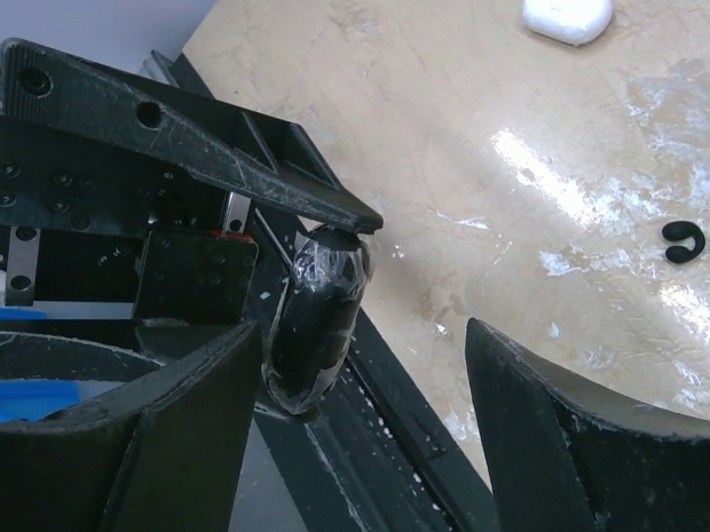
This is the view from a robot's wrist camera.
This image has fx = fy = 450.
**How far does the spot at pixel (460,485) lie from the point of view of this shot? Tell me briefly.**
Around 32.2 cm.

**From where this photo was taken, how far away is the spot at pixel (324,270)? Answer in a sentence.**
Its depth is about 13.3 cm.

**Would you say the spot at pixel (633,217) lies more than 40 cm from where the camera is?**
No

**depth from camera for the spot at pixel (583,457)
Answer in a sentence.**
The spot at pixel (583,457) sits about 6.6 cm away.

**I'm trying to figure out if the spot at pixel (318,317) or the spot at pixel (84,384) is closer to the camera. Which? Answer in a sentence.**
That's the spot at pixel (318,317).

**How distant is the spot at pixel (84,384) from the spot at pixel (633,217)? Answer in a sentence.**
They're about 61.9 cm apart.

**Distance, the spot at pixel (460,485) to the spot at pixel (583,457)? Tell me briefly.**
Around 29.1 cm.

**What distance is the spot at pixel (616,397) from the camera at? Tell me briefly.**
Looks like 8.1 cm.

